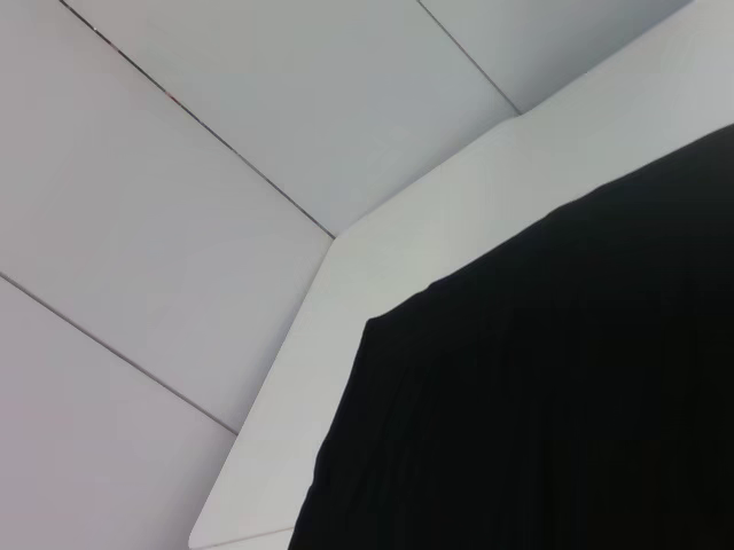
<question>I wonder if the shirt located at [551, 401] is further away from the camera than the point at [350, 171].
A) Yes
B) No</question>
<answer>B)</answer>
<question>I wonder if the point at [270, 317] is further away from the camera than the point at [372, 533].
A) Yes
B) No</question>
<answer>A)</answer>
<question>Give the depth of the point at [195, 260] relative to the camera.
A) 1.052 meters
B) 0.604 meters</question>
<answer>A)</answer>
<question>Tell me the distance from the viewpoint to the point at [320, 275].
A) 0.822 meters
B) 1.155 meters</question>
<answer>B)</answer>
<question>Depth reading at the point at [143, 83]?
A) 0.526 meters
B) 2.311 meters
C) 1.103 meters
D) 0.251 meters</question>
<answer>C)</answer>
